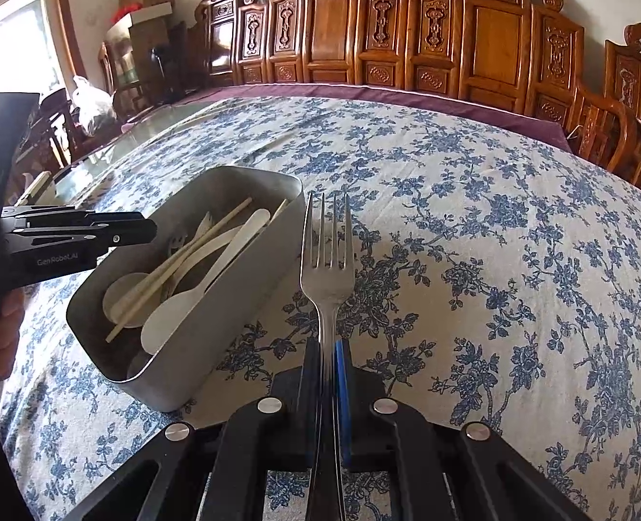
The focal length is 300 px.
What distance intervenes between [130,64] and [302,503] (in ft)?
7.04

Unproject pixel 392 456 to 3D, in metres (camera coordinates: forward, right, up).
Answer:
(0.063, 0.018, -0.050)

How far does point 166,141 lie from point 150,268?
0.44 m

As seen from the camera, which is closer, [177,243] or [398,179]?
[177,243]

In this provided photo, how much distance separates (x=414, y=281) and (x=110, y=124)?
1.95m

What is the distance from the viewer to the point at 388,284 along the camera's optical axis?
0.22 metres

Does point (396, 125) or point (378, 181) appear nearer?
point (378, 181)

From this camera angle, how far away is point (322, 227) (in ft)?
0.53

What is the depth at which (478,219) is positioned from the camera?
0.27 metres

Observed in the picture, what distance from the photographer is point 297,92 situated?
1060 mm

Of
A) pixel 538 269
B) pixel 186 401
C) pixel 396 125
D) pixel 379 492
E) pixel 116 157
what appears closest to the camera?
pixel 379 492

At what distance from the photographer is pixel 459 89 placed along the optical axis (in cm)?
90.8

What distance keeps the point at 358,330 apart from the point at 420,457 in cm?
14.4

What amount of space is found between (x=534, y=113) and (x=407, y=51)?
1.776 feet

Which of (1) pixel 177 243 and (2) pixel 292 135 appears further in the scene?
(2) pixel 292 135

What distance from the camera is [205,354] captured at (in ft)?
0.58

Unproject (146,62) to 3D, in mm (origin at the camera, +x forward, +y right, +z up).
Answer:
(1302, -1084, 1247)

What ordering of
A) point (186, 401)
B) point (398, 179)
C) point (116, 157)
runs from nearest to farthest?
point (186, 401) → point (398, 179) → point (116, 157)

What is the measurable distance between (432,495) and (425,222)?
0.833 feet

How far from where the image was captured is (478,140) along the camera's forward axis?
0.40m

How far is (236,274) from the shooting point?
0.18 metres

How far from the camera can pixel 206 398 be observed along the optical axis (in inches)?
6.79

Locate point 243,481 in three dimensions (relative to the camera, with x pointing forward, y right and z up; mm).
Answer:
(50, -17, -47)
